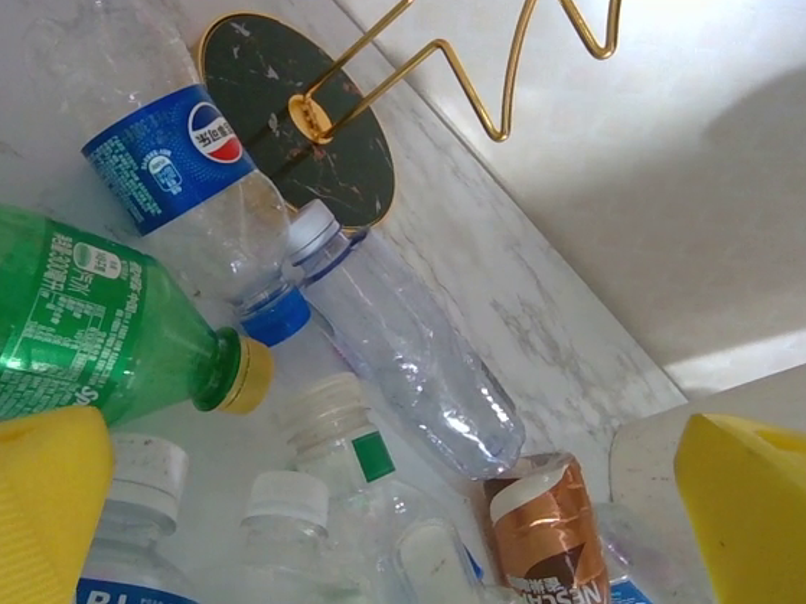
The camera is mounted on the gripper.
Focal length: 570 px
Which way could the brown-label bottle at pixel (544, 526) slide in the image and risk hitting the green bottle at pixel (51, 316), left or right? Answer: left
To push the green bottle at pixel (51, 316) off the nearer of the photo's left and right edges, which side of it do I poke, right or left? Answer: right
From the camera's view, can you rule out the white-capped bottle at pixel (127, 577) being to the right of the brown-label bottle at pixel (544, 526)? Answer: yes
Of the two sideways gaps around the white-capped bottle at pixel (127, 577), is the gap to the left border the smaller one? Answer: yes
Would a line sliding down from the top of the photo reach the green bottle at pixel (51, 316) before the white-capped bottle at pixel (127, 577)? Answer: yes
